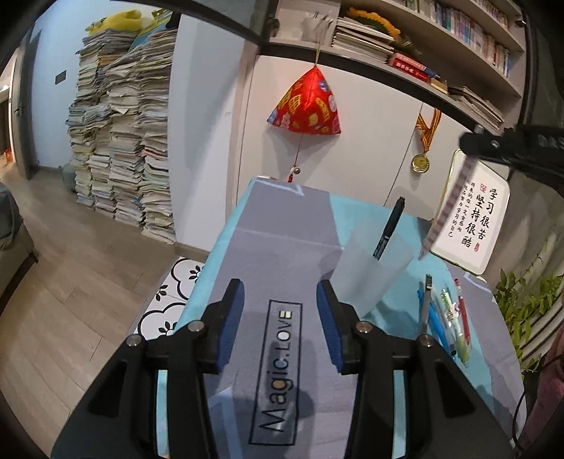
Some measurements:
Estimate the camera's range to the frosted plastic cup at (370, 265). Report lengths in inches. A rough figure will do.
7
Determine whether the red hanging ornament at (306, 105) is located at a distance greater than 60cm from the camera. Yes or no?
no
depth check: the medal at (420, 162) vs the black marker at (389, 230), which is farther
medal
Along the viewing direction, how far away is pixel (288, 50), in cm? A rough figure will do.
47
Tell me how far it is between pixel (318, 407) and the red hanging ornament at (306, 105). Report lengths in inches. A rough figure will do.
20
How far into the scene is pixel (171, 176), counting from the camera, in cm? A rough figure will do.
69
